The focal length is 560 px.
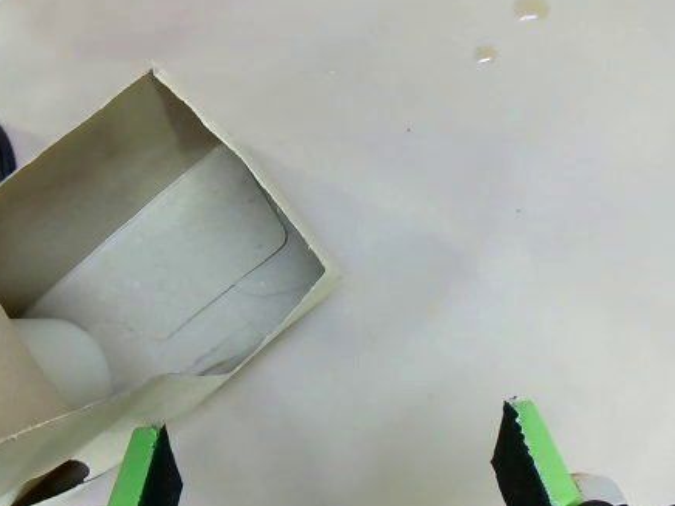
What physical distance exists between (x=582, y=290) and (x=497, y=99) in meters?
0.09

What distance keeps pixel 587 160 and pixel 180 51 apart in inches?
7.89

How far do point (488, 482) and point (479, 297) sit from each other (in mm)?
80

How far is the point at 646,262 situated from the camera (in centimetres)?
22.9

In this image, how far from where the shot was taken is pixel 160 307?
0.24m

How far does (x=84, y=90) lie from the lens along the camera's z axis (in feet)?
0.86

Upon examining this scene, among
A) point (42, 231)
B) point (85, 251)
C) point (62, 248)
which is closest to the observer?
point (42, 231)

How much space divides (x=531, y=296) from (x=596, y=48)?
12.7 cm

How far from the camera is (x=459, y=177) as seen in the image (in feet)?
0.79

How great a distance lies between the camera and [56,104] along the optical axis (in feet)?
0.86

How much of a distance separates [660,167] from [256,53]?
0.20m

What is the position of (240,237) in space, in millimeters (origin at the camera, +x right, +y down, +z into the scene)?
(-43, -7, 246)

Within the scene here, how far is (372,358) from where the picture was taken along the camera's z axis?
0.770 ft

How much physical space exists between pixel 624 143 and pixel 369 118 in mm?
120

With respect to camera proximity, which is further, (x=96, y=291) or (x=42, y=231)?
(x=96, y=291)

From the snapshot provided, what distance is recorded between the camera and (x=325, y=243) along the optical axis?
0.795 ft

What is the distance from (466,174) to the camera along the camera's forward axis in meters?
0.24

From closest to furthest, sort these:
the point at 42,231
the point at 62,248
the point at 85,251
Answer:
1. the point at 42,231
2. the point at 62,248
3. the point at 85,251

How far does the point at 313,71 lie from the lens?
0.25 metres

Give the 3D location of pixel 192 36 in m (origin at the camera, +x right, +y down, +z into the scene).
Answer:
(-0.071, -0.109, 0.261)

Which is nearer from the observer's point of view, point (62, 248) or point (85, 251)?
point (62, 248)

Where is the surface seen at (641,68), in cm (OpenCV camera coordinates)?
(15.1, -9.2, 24.0)

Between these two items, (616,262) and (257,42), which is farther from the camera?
(257,42)
